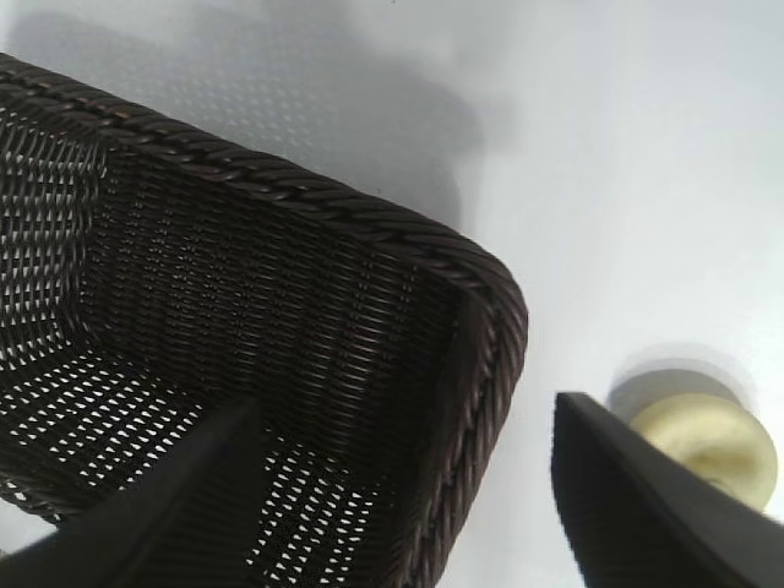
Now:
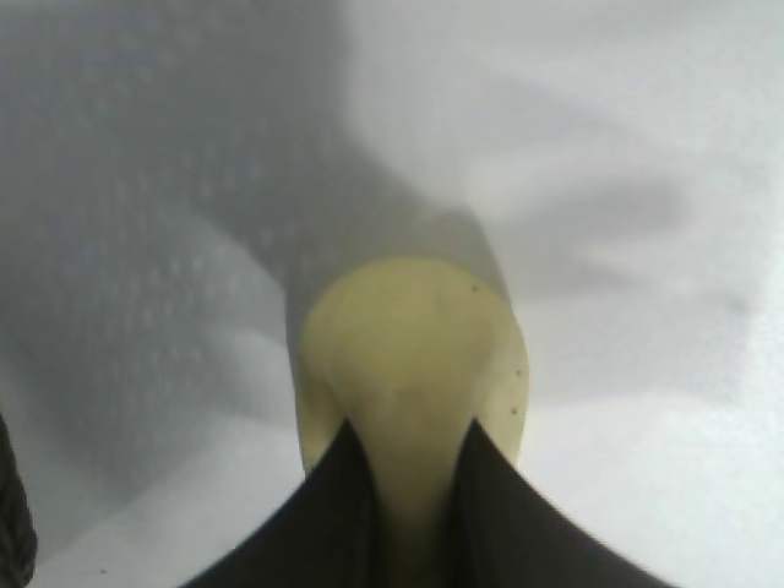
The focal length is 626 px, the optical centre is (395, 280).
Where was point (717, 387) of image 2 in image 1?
out of view
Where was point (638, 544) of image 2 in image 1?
out of view
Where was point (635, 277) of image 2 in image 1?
out of view
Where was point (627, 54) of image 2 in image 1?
out of view
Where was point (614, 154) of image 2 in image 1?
out of view
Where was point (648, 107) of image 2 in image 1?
out of view
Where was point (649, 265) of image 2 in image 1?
out of view
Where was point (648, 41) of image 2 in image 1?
out of view
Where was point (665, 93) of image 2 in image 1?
out of view
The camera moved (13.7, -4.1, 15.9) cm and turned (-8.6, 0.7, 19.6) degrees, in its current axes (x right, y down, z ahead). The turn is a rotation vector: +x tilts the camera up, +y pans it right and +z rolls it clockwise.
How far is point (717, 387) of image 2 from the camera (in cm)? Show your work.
In image 1: out of view, so can't triangulate
Estimated depth ≈ 12.6 cm
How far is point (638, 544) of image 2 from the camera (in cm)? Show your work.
In image 1: out of view, so can't triangulate
Estimated depth ≈ 14.0 cm
